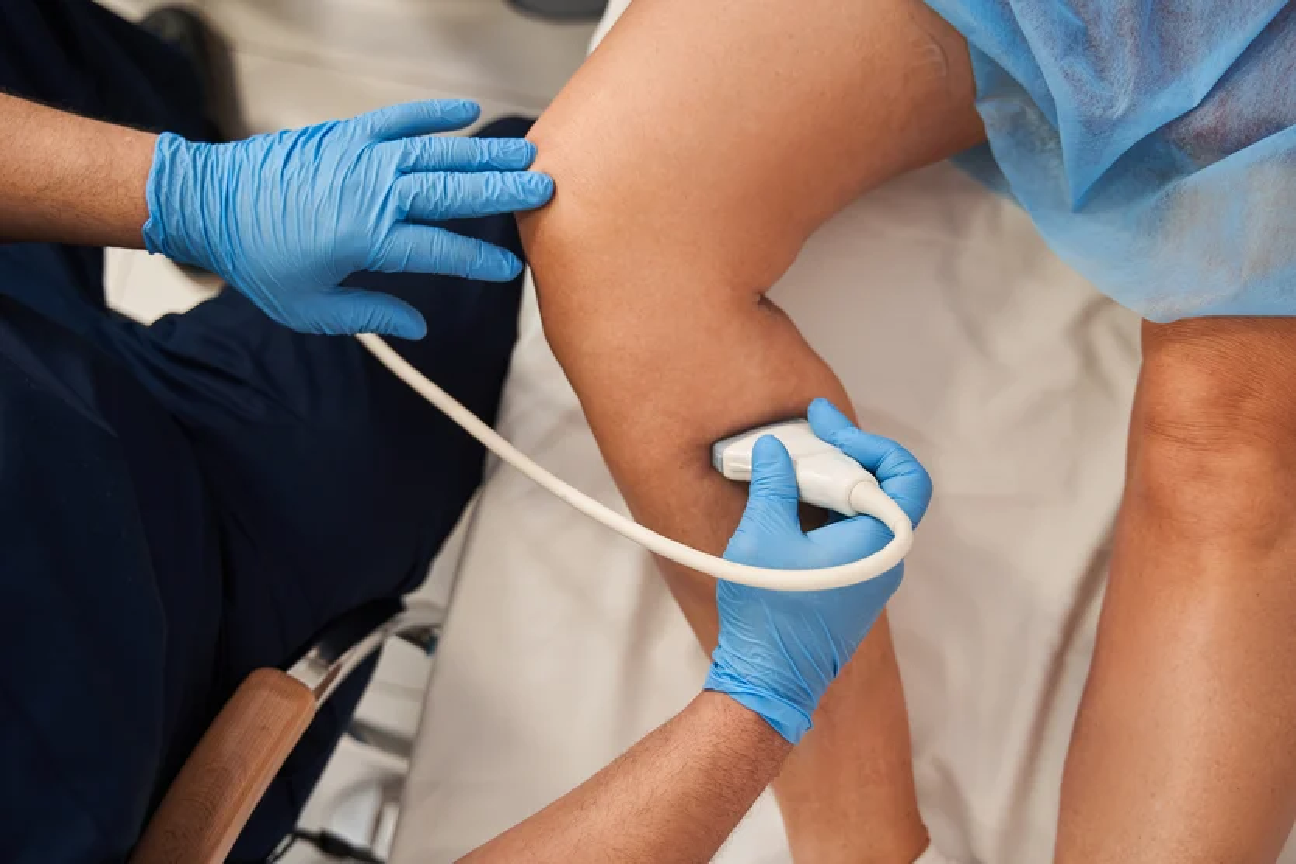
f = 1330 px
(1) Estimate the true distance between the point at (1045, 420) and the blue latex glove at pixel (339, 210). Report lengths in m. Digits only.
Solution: 0.423
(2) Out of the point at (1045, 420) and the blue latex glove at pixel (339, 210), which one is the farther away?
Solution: point at (1045, 420)
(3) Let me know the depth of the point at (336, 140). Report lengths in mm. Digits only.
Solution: 690
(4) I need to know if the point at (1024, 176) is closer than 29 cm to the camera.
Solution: nope
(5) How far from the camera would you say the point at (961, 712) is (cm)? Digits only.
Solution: 76.7
